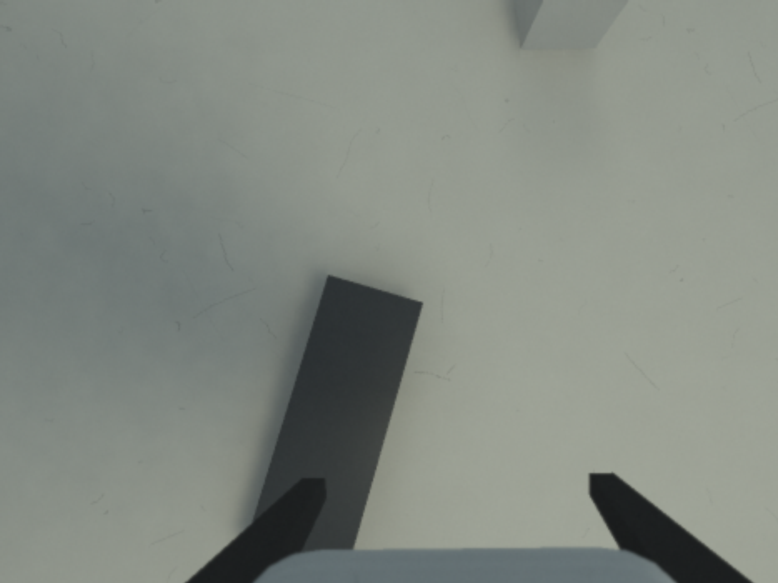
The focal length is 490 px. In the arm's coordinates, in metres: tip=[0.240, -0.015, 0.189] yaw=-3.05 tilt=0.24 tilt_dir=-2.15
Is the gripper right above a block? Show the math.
Block: at (342, 405)
Spot straight below the gripper: (411, 414)
Gap right in the image: about -0.037 m
Gap up in the image: about 0.009 m
Image right, in the arm's axes = (cos(yaw), sin(yaw)) = (cos(-3.05), sin(-3.05)) = (-0.996, -0.091)
Image up, in the arm's axes = (-sin(yaw), cos(yaw)) = (0.091, -0.996)
Move = gap right * image right + gap up * image up = -0.037 * (-0.996, -0.091) + 0.009 * (0.091, -0.996) = (0.038, -0.006) m
New position = tip + move = (0.240, -0.015) + (0.038, -0.006) = (0.278, -0.021) m
Distance to move = sqrt(0.038^2 + (-0.006)^2) = 0.038 m
Lined up (within 0.02 m)? 0.038 >= 0.02, so no
